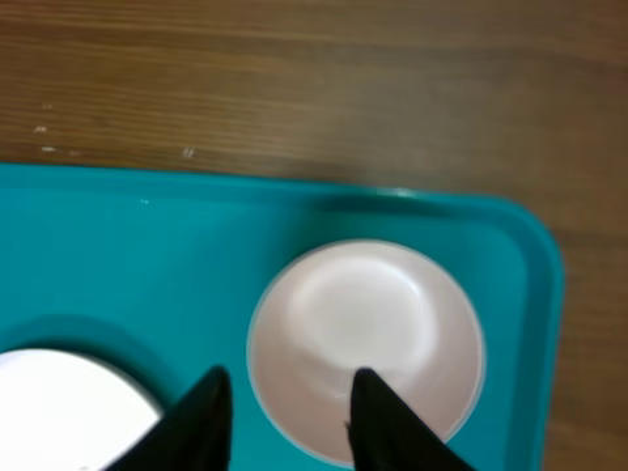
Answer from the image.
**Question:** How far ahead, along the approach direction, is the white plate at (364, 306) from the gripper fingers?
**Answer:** around 0.142 meters

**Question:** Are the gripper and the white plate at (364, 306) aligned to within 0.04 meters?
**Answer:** no

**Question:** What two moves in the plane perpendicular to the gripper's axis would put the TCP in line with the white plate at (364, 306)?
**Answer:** right: 0.044 meters; down: 0.074 meters

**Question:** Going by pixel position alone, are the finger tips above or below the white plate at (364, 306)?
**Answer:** below

